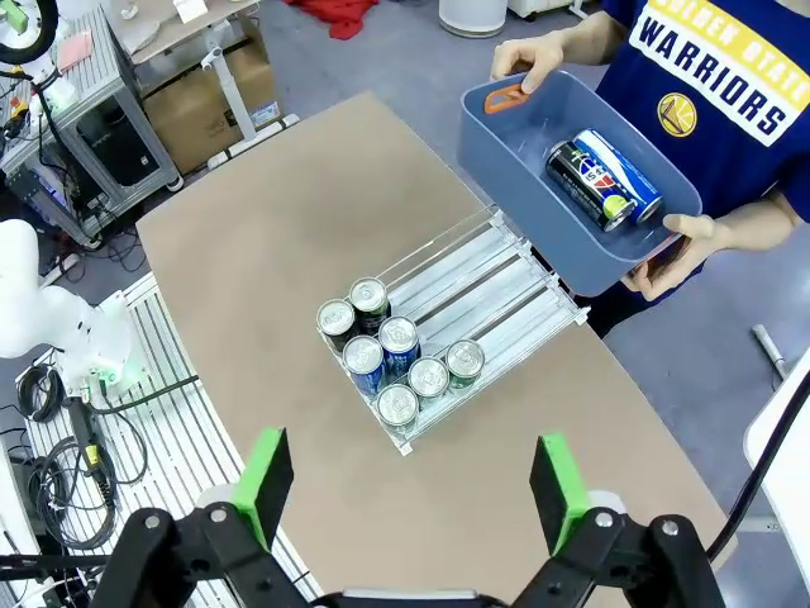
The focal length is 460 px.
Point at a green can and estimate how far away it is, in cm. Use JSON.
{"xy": [465, 357], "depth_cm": 57.6}
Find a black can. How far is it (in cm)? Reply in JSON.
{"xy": [572, 167], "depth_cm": 49.5}
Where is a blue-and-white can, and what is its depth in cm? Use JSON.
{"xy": [646, 195], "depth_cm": 47.5}
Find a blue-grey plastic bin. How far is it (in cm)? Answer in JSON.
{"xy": [519, 184], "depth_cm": 48.4}
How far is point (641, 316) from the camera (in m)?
1.714
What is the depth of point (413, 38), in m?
2.277
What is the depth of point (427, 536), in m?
0.624
